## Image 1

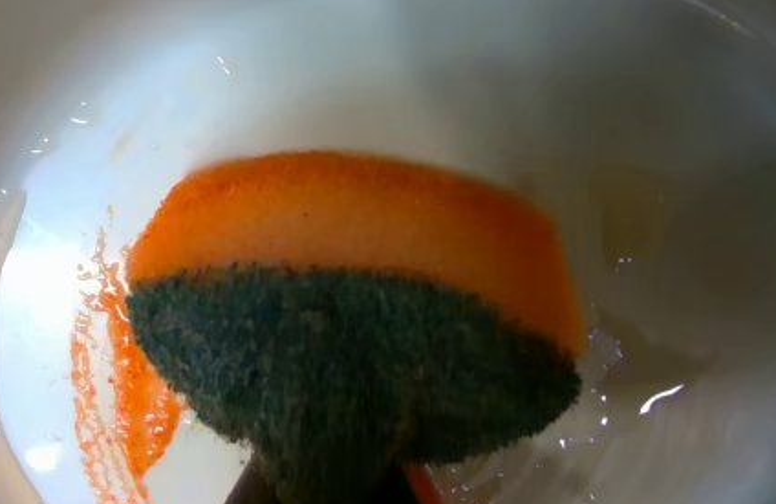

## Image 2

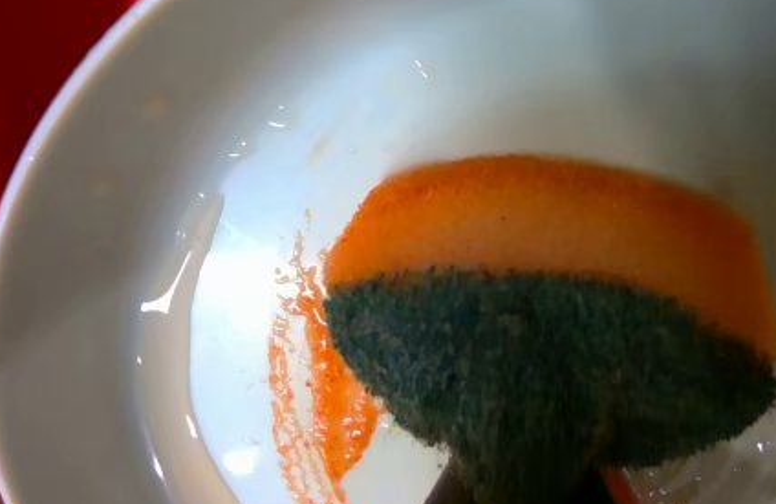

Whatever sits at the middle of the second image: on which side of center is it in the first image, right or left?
Left
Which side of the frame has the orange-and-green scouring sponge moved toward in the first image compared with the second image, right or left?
Left
